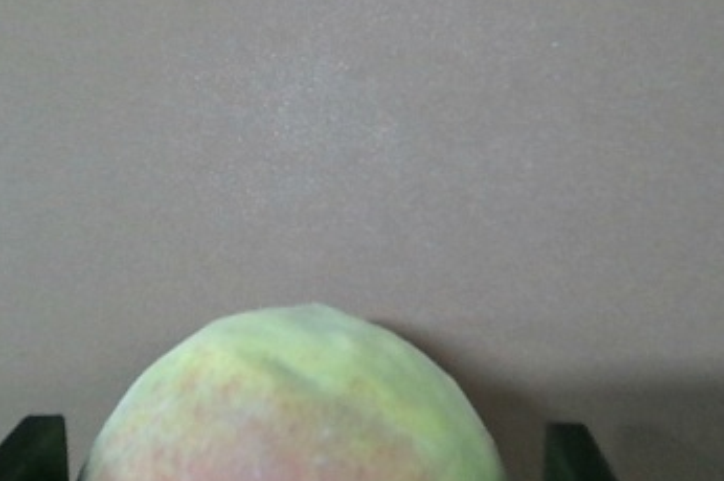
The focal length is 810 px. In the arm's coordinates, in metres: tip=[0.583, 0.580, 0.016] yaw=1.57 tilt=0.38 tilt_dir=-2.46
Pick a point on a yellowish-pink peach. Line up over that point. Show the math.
Yellowish-pink peach: pixel (289, 475)
Spot straight below the gripper: (314, 437)
Offset right in the picture ~ 0.010 m (measured parallel to the ground, though from here the point appears left of the landing spot)
Offset up in the picture ~ 0.002 m
Picture right, in the arm's axes = (cos(yaw), sin(yaw)) = (cos(1.57), sin(1.57)) = (0.001, 1.000)
Picture up, in the arm's axes = (-sin(yaw), cos(yaw)) = (-1.000, 0.001)
Move = offset right * picture right + offset up * picture up = 0.010 * (0.001, 1.000) + 0.002 * (-1.000, 0.001) = (-0.002, 0.010) m
New position = tip + move = (0.583, 0.580) + (-0.002, 0.010) = (0.581, 0.590) m
Length of the move = sqrt((-0.002)**2 + 0.010**2) = 0.010 m
Lined up before the move (within 0.02 m)? 0.010 < 0.02, so yes
